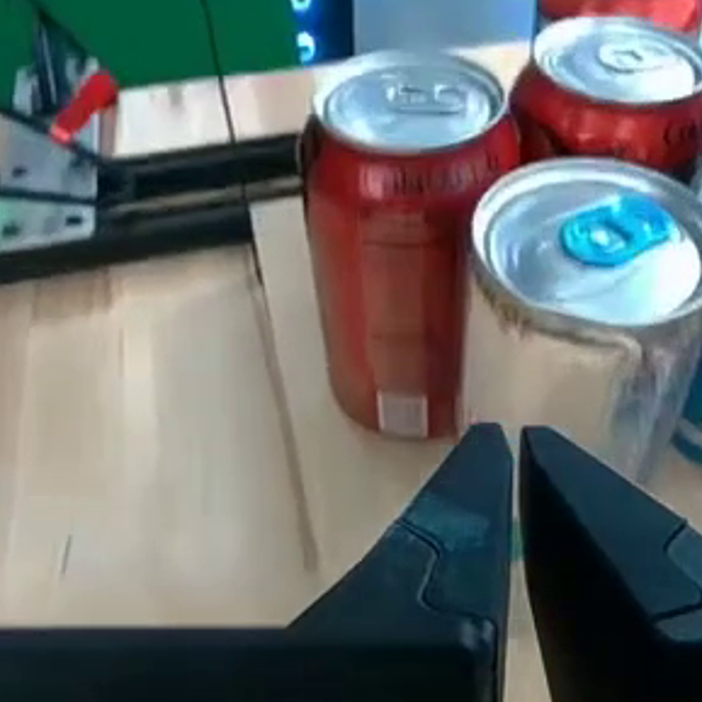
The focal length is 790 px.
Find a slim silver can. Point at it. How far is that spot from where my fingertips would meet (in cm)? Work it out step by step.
Where the fingertips would meet: at (529, 464), depth ≈ 10.9 cm
Slim silver can: at (601, 244), depth ≈ 15.6 cm
Forward = object depth − fingertip depth = 15.6 − 10.9 = 4.7 cm
Right of the fingertips ≈ 1.9 cm
Down from the fingertips ≈ -3.5 cm
Distance = √(forward² + right² + down²) = √(4.7² + 1.9² + (-3.5)²) = 6.2 cm
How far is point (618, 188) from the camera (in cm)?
16.8
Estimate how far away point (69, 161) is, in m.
0.44
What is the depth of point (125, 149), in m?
0.49
